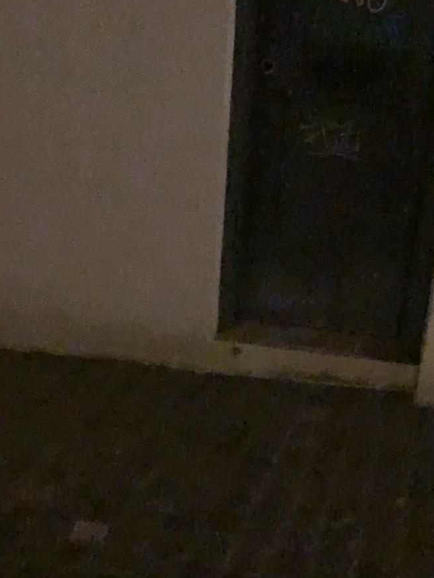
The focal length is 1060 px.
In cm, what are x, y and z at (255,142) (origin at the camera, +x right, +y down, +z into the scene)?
(13, -49, 359)

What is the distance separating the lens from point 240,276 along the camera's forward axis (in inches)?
146

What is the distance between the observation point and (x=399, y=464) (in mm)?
3017

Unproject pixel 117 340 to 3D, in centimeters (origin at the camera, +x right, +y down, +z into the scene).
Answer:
(-35, 18, 369)

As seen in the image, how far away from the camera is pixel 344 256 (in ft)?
12.0

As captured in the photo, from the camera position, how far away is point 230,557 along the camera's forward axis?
255 cm

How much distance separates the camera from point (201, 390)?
344 centimetres

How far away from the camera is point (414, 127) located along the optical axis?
3473mm

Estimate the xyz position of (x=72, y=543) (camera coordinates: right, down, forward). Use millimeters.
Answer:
(-358, 629, 2587)

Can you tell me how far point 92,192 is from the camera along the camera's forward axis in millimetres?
3553

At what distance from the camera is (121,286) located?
3.63m

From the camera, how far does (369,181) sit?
11.8ft
